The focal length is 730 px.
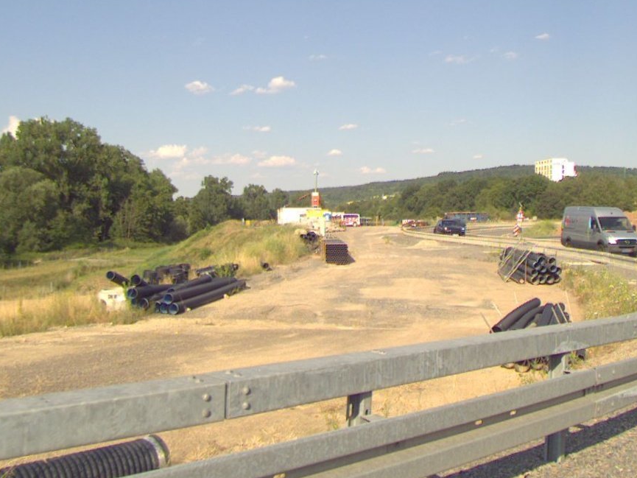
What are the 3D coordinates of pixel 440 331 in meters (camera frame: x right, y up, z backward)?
(3.03, -2.21, -18.15)

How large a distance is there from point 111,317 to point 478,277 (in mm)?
15727

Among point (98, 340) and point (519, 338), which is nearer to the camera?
point (519, 338)

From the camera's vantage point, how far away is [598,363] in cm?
1060

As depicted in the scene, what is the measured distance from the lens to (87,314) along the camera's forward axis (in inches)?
891

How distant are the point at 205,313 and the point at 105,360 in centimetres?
881

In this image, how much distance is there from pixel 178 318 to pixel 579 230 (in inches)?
1063

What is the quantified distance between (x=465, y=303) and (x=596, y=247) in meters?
15.1

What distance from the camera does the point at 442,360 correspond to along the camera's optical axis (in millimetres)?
13781

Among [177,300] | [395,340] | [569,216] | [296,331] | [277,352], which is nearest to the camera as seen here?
[277,352]

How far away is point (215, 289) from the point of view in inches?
1006

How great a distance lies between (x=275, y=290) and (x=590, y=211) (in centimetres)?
2069

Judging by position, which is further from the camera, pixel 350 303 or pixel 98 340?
pixel 350 303

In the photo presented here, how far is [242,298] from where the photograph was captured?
83.2 feet

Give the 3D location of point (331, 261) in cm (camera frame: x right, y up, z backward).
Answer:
(71, -113, -3813)

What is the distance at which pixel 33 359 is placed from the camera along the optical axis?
44.4 feet

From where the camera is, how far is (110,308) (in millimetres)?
22925

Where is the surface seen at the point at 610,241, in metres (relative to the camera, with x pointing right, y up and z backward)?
(15.09, -0.16, -37.76)

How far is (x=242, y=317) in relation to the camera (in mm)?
21636

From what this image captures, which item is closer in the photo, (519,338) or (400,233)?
(519,338)

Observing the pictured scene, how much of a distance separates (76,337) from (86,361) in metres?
4.51

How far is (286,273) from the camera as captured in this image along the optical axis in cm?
3218

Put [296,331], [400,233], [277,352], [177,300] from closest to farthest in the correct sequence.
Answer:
[277,352] < [296,331] < [177,300] < [400,233]
